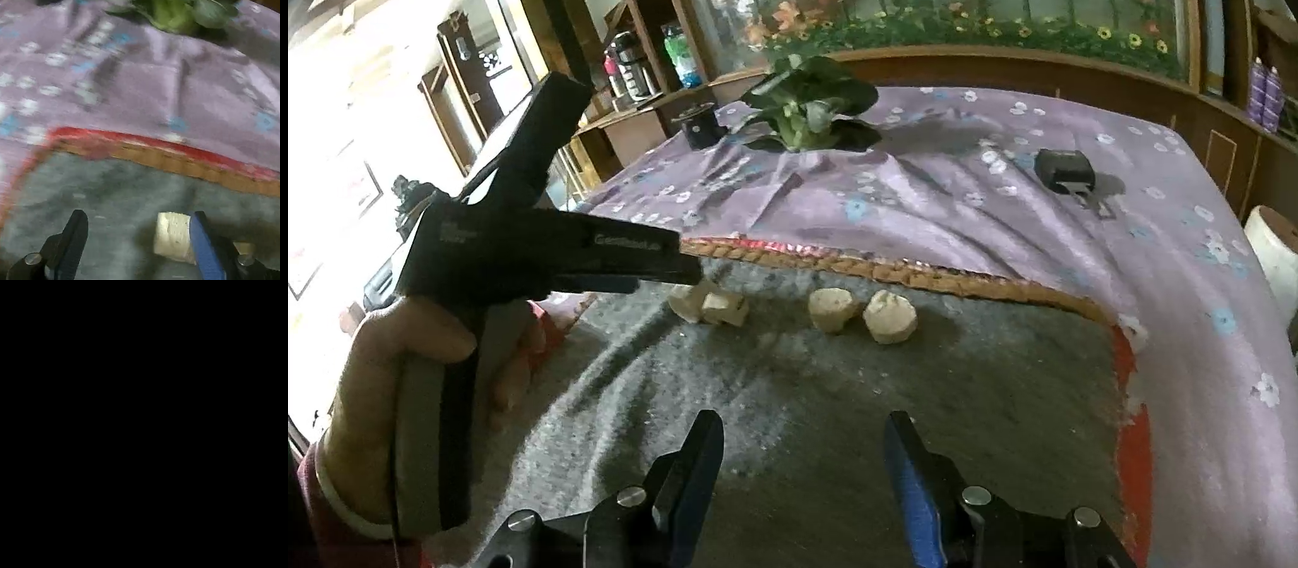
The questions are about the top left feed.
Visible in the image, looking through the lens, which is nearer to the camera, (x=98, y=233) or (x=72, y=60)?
(x=98, y=233)

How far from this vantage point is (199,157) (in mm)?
167

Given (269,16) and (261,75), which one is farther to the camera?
(269,16)

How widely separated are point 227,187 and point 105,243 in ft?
0.314

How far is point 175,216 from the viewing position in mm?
131

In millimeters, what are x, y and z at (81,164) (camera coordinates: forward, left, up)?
(157, 42, -17)

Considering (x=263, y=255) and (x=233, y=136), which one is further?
(x=233, y=136)

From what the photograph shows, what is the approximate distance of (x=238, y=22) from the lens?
0.337 meters

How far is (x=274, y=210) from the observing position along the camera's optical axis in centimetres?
15.1

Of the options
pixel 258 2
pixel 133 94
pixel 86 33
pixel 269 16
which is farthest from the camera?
pixel 258 2

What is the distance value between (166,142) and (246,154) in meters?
0.071

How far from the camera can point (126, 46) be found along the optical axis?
0.831 ft

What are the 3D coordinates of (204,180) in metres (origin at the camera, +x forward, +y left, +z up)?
(0.159, -0.046, -0.028)

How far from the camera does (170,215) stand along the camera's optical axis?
0.432ft

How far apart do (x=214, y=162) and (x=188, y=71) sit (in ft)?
0.376

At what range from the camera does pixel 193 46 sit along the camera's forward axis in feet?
0.816

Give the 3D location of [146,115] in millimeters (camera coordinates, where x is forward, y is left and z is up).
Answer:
(197, -5, 21)

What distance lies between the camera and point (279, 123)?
0.203m

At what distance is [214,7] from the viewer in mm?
214

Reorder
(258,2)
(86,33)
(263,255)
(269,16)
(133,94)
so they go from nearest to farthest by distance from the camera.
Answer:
(263,255) → (133,94) → (86,33) → (269,16) → (258,2)

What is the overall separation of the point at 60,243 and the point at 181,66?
0.211 metres

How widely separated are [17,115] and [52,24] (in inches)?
6.77

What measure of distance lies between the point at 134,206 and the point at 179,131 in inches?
3.00
